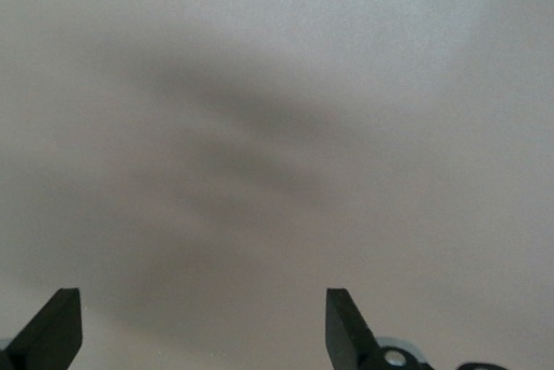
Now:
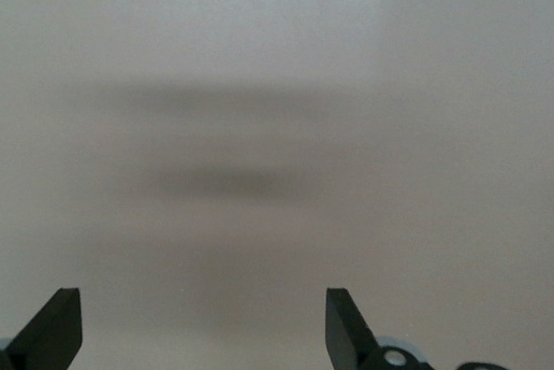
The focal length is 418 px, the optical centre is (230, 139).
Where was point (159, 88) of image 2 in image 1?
[137, 64]
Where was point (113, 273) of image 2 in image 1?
[10, 261]
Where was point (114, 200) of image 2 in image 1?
[38, 178]
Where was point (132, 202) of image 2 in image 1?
[59, 188]
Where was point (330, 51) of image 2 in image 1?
[365, 96]
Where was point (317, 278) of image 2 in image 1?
[248, 350]
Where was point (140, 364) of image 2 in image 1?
out of view
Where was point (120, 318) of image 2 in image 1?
[2, 314]
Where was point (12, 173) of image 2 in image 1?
out of view
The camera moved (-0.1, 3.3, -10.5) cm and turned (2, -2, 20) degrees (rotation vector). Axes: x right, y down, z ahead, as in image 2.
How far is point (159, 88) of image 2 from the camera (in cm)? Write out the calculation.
Same point in image 1: (137, 64)
Lens distortion: small
Without the rotation = (137, 64) rotated by (-2, 2, -20) degrees = (135, 113)
Disparity in y = 113 - 88 = 25 px
Pixels from centre = 113 - 139 = -26 px
Depth = (focal length * move down - pixels from centre * move ahead) / disparity = (418 * 3.3 - (-26) * (-10.5)) / 25 = (1379.4 - 273) / 25 = 1106.4 / 25 = 44.3 cm
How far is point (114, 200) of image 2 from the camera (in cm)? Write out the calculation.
Same point in image 1: (38, 178)
Lens distortion: small
Without the rotation = (38, 178) rotated by (-2, 2, -20) degrees = (81, 252)
Disparity in y = 252 - 200 = 52 px
Pixels from centre = 252 - 139 = 113 px
Depth = (focal length * move down - pixels from centre * move ahead) / disparity = (418 * 3.3 - 113 * (-10.5)) / 52 = (1379.4 - (-1186.5)) / 52 = 2565.9 / 52 = 49.3 cm
